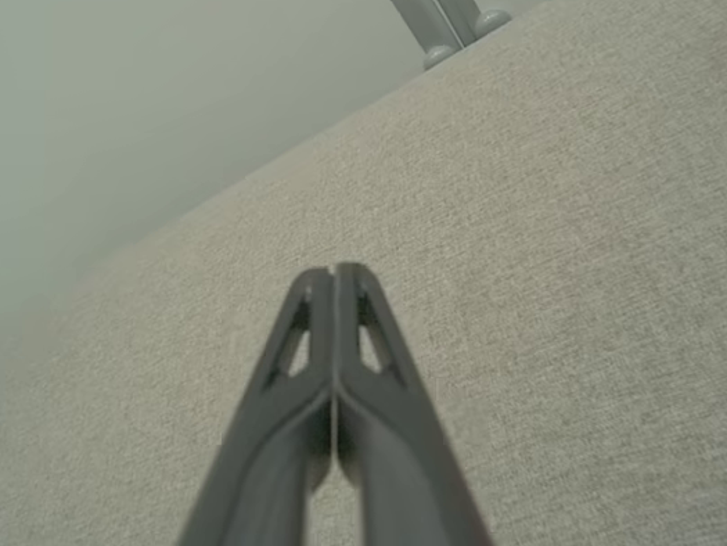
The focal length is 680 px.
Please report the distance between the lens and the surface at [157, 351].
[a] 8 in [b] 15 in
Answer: b
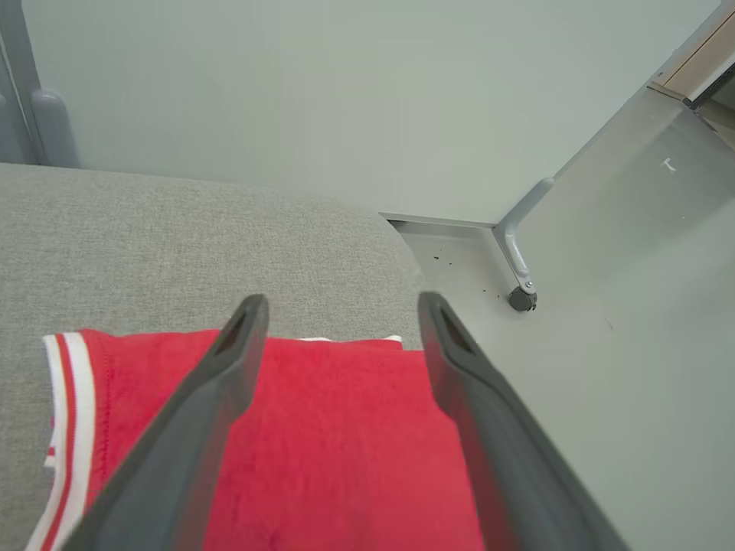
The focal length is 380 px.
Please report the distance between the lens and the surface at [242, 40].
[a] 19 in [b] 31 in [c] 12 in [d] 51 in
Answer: a
